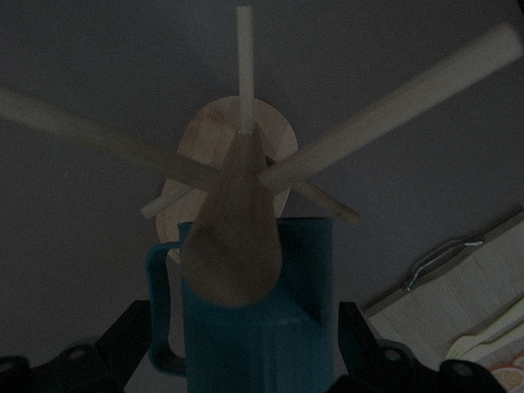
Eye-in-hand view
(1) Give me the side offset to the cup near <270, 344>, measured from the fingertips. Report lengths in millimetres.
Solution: right: 13 millimetres
